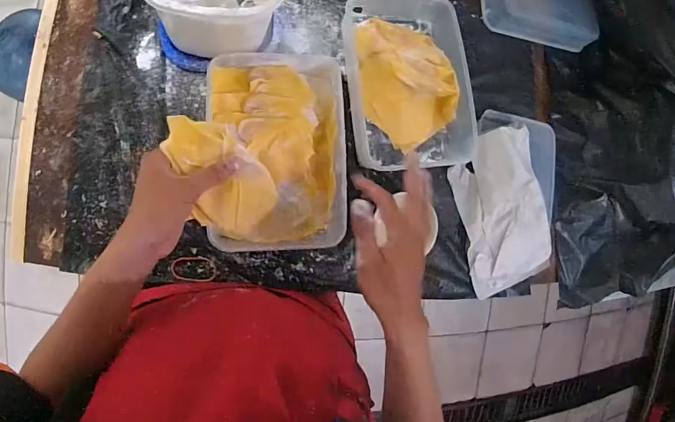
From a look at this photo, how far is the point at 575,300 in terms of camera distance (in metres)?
0.705

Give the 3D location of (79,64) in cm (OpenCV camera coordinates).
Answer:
(-35.7, -19.9, 51.5)

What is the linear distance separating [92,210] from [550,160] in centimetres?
70.7

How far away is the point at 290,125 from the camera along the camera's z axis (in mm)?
526

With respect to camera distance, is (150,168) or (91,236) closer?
(150,168)

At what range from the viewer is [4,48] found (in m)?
0.844

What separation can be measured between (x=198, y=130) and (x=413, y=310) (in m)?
0.277

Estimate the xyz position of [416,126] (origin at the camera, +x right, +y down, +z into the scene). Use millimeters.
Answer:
(114, -117, 618)

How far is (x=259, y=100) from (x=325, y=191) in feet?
0.489

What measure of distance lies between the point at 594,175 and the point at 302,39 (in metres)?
0.540

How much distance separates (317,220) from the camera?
1.921 feet

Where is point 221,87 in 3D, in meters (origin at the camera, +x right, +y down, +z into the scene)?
(-0.143, -0.152, 0.521)

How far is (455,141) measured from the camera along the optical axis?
61.7cm

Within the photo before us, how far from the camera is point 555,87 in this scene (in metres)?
0.681

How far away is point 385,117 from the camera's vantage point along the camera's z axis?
1.994 ft

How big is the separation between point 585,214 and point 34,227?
2.807 feet

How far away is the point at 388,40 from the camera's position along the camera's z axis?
0.597 meters

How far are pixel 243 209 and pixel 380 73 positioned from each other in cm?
28.8

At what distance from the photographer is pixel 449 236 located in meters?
0.636
